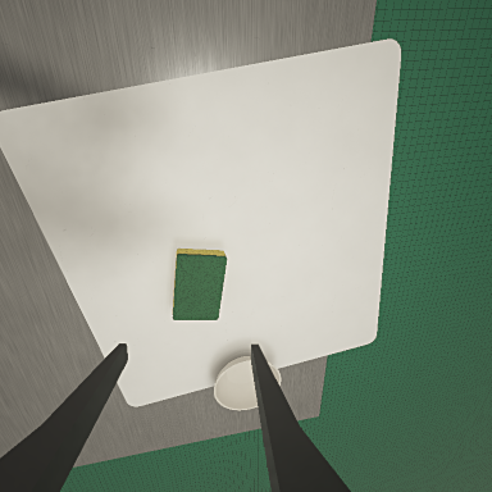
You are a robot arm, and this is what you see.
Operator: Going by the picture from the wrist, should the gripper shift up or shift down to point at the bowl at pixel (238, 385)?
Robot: Down.
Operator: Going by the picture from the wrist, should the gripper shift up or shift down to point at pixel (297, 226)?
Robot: Up.
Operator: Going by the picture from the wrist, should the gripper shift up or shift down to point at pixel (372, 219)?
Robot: Up.
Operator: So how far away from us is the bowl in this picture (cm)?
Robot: ~46.3 centimetres.
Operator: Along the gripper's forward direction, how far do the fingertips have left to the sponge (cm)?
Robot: ~21.7 centimetres.
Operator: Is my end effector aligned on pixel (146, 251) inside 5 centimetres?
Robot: No.
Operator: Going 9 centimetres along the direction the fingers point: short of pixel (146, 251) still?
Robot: Yes.
